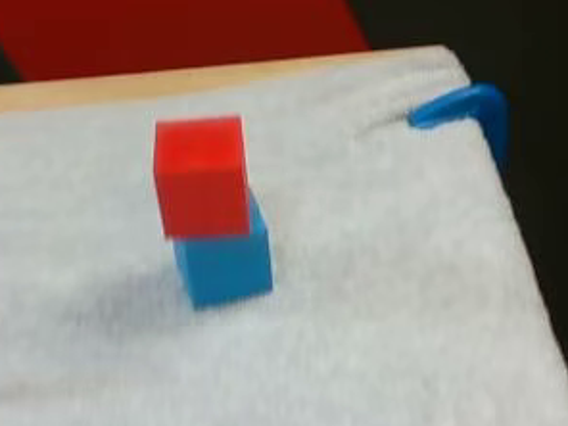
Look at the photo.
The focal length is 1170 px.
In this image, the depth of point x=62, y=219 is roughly 59 cm.
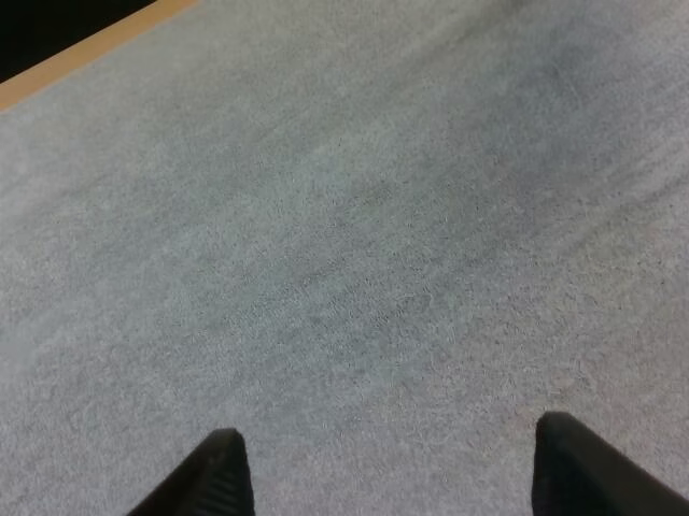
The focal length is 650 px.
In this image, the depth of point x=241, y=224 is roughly 50 cm.
